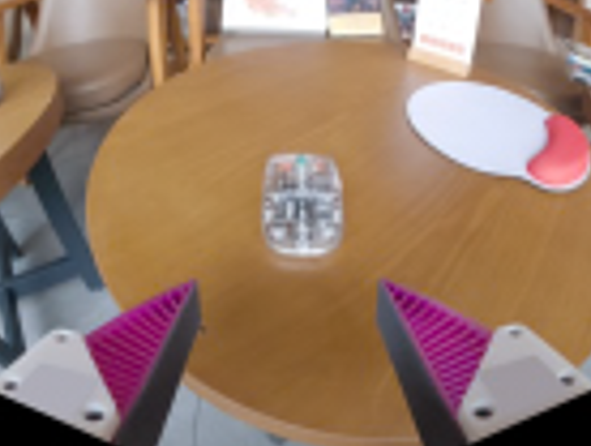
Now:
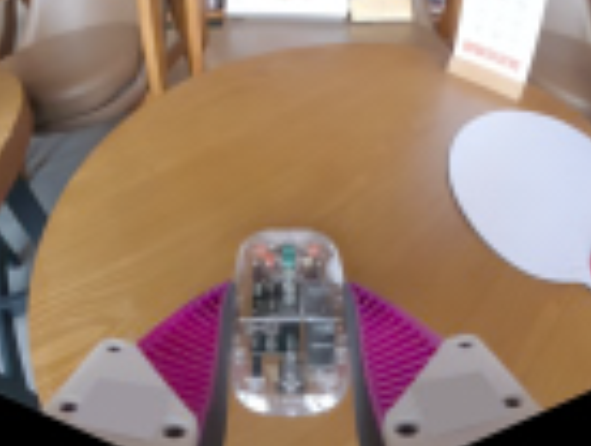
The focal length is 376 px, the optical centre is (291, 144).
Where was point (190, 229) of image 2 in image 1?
[219, 142]
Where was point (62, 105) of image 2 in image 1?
[78, 97]
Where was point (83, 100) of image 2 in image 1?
[97, 95]
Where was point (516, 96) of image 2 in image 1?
[464, 74]
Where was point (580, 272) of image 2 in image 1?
[517, 171]
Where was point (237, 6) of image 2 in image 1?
[231, 22]
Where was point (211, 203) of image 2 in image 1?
[233, 129]
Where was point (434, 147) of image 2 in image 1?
[396, 101]
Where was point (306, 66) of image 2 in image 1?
[296, 55]
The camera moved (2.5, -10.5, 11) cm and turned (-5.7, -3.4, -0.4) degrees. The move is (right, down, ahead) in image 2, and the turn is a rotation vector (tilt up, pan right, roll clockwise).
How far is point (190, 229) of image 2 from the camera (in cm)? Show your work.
Same point in image 1: (219, 142)
Lens distortion: small
With the camera's turn undone = (219, 142) rotated by (5.7, 3.4, 0.4) degrees = (242, 104)
Parallax in y = 104 - 229 = -125 px
Pixels from centre = 104 - 144 = -40 px
Depth = (focal length * move down - pixels from centre * move ahead) / parallax = (376 * (-10.5) - (-40) * 11) / (-125) = (-3948 - (-440)) / (-125) = -3508 / (-125) = 28.1 cm
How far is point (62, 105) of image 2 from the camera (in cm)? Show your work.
Same point in image 1: (78, 97)
Lens distortion: too large to triangulate
Estimated depth: about 66.4 cm
